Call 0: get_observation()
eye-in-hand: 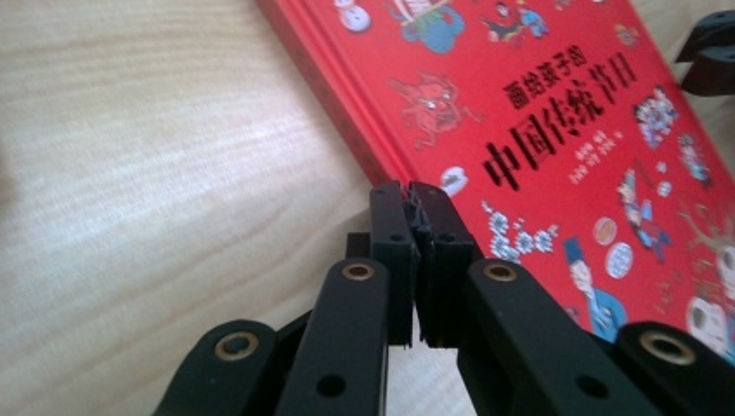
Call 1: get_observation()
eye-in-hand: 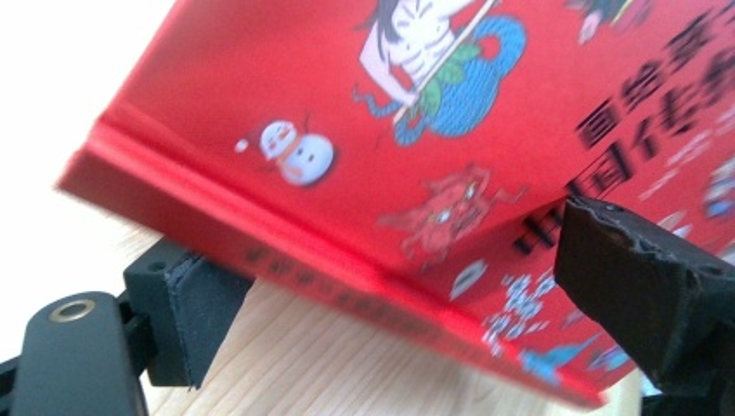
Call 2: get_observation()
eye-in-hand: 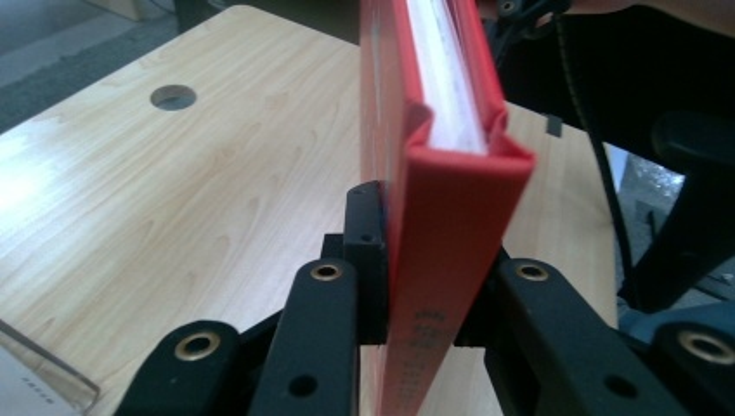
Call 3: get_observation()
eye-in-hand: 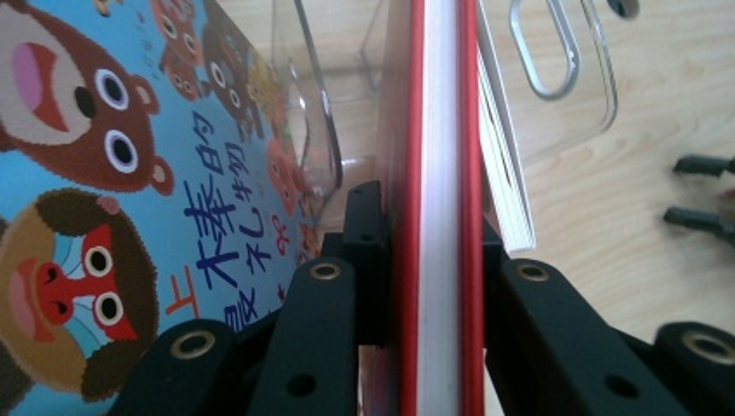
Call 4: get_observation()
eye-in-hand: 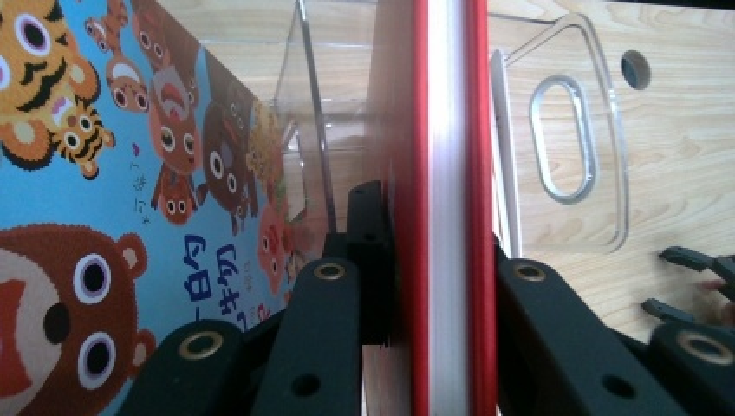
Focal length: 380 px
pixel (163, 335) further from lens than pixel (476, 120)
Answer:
Yes
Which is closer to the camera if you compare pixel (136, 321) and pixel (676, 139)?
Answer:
Pixel (136, 321)
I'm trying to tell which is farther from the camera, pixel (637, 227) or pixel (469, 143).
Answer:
Pixel (637, 227)
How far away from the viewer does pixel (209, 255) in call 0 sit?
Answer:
9.3cm
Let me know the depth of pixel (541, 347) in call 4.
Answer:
5.7cm
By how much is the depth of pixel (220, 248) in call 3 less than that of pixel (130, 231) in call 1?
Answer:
5.2cm
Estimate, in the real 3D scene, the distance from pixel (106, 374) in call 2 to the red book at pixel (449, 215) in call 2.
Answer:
29.2cm
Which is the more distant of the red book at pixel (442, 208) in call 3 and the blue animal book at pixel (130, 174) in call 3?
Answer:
The blue animal book
